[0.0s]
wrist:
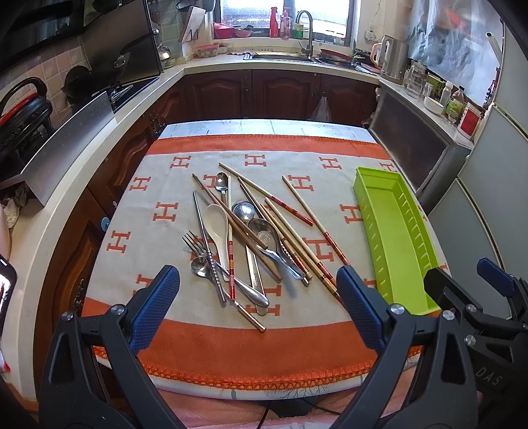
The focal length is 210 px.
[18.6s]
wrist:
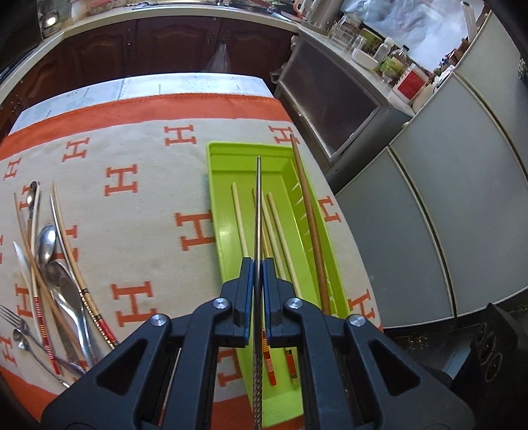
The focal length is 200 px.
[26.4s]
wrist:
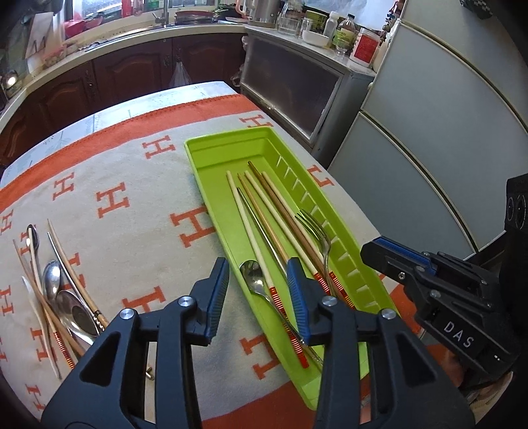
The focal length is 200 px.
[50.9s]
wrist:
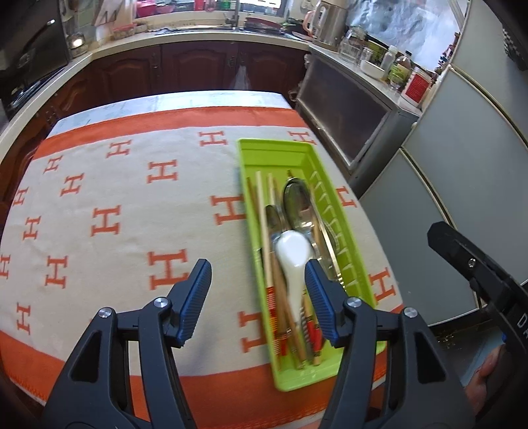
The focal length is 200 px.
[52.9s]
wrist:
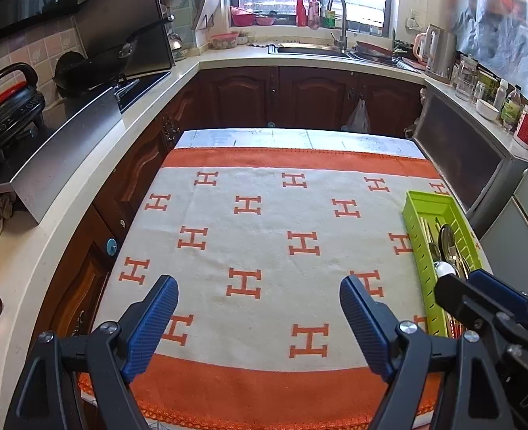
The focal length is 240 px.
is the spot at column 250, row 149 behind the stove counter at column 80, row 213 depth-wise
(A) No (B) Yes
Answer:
(B)
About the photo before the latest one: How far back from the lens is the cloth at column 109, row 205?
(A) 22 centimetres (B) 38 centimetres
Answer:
(A)
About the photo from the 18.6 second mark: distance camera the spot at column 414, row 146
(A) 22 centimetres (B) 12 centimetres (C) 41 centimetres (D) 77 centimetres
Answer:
(C)
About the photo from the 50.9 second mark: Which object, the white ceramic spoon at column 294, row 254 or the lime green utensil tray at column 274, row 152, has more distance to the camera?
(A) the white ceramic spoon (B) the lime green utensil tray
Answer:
(B)
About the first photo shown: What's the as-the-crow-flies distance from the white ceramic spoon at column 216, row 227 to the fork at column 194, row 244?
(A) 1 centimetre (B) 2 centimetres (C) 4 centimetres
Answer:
(C)
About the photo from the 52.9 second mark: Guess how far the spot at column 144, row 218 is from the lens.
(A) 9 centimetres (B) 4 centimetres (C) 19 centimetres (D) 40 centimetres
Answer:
(D)
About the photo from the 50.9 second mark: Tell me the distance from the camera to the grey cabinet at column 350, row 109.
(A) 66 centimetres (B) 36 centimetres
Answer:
(A)
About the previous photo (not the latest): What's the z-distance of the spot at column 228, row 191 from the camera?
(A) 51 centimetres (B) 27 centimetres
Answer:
(B)
